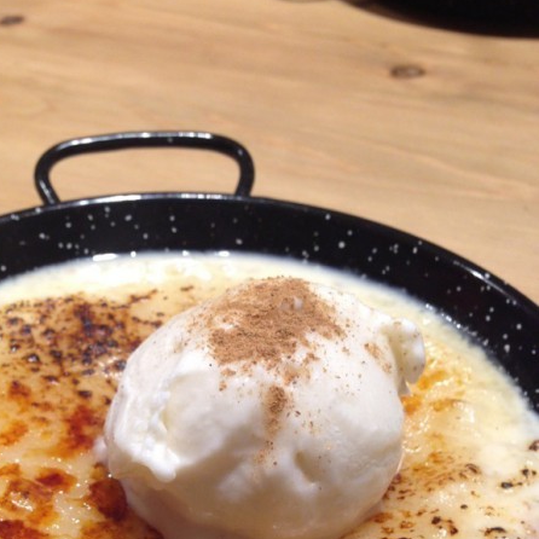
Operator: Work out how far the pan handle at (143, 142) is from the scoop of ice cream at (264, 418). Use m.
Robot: Roughly 0.120 meters
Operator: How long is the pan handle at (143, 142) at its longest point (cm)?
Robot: Roughly 5.2 centimeters
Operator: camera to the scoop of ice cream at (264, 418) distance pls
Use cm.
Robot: Roughly 25.6 centimeters
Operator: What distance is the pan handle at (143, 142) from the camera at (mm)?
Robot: Roughly 349 millimeters
